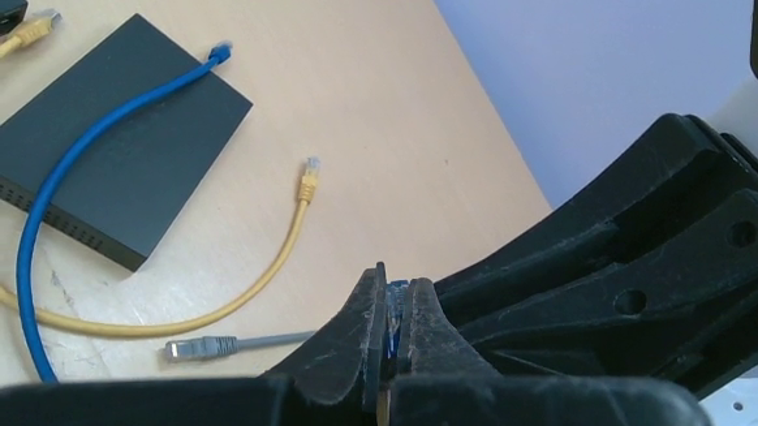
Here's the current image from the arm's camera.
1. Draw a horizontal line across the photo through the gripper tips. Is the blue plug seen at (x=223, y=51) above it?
Yes.
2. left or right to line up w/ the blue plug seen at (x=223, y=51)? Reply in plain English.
Left, as far as I can tell.
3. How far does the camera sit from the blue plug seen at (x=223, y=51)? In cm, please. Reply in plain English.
The camera is 41.2 cm from the blue plug seen at (x=223, y=51).
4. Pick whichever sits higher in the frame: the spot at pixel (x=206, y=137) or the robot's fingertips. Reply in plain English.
The spot at pixel (x=206, y=137) is higher in the frame.
